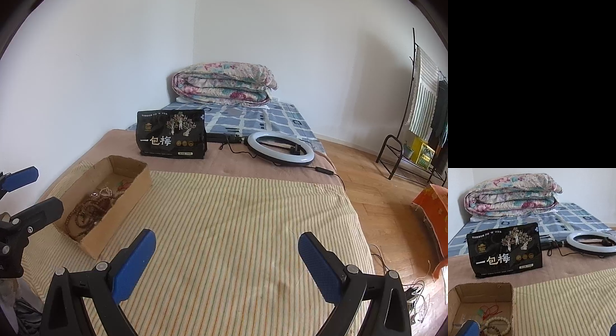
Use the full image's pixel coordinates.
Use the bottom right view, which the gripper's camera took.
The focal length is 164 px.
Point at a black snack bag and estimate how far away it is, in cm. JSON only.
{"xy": [505, 250], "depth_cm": 50.9}
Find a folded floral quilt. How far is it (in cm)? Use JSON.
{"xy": [513, 194], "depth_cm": 109.1}
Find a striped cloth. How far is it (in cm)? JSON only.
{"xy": [582, 335], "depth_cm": 32.9}
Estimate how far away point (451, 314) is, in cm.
35.6
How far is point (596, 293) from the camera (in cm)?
43.4
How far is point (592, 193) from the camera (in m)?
1.598
